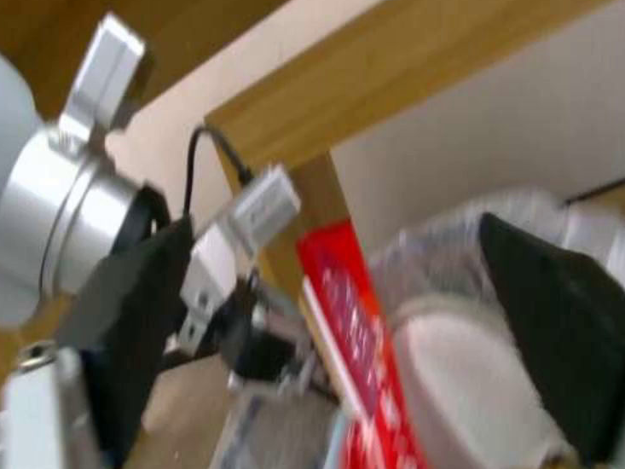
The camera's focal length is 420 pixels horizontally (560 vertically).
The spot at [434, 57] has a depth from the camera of 36.1 centimeters.
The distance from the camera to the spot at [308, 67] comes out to 38.9 centimeters.
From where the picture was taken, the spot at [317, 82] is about 38.8 centimeters away.
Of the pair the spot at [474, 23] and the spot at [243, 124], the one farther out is the spot at [243, 124].
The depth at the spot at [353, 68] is 37.8 centimeters.
